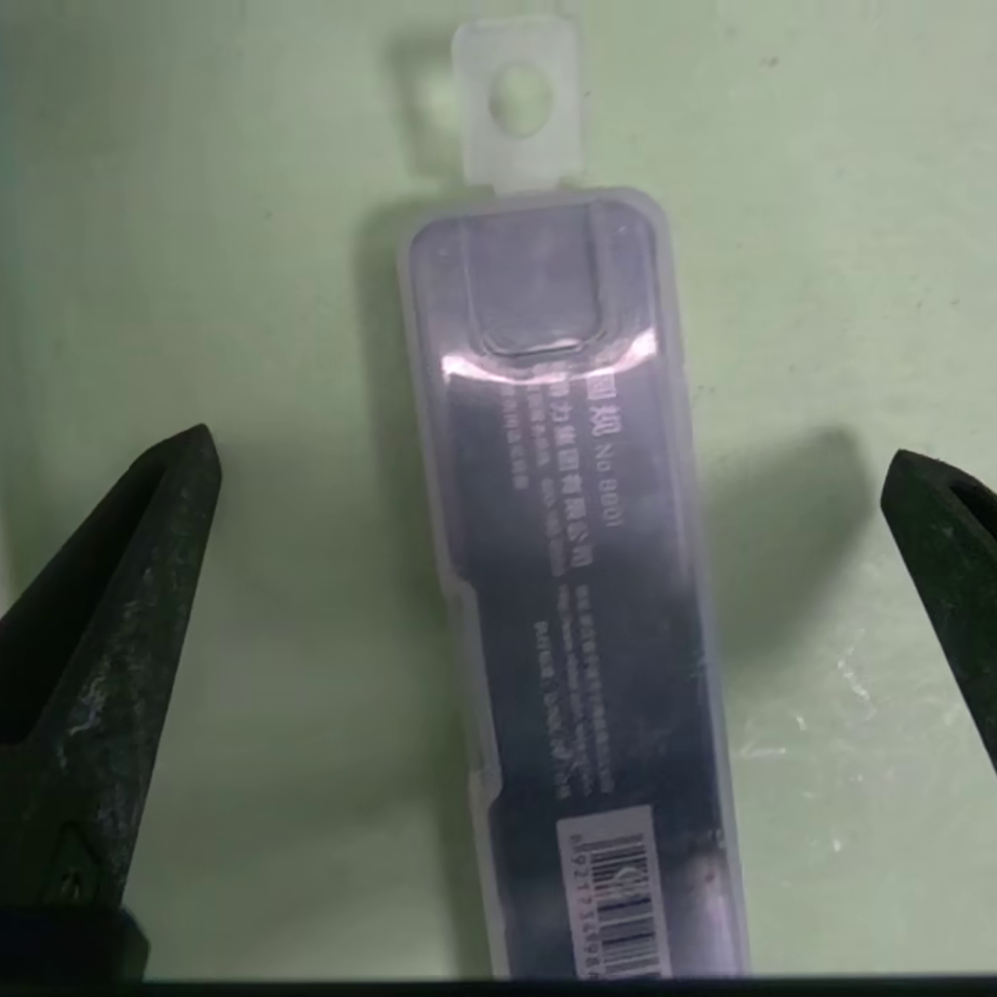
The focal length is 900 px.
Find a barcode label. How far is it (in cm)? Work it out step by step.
Pixel: (615, 915)
Opposite edges: (568, 902), (661, 890)
Size in the image = √((661 − 568)² + (902 − 890)²) = 94 px
Actual size ≈ 1.3 cm
Depth = focal length × actual size ÷ size in the image = 900 × 1.3 ÷ 94 = 12.4 cm
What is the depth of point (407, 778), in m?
0.123
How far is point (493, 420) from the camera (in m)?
0.112
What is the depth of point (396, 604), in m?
0.119
